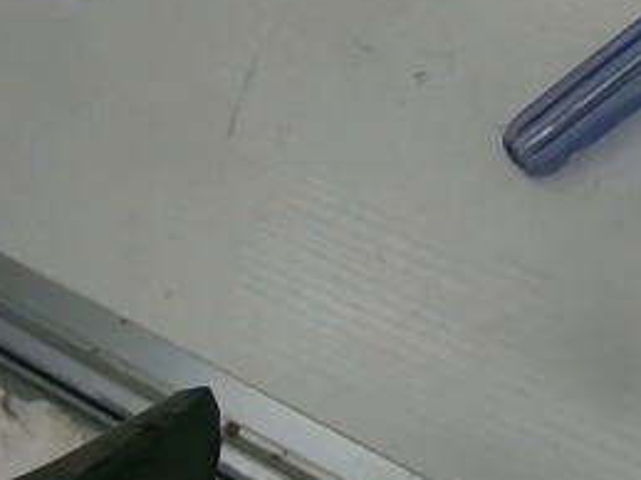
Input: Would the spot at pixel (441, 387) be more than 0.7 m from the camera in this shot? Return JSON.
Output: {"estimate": false}
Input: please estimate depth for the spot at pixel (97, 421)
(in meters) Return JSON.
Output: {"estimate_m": 0.355}
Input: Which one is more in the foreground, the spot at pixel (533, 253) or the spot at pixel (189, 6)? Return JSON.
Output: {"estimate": "spot at pixel (533, 253)"}
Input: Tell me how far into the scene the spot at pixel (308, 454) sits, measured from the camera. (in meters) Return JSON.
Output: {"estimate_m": 0.319}
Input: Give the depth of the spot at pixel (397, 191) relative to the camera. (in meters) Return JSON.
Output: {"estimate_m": 0.304}
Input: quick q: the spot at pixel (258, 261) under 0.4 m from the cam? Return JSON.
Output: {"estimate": true}
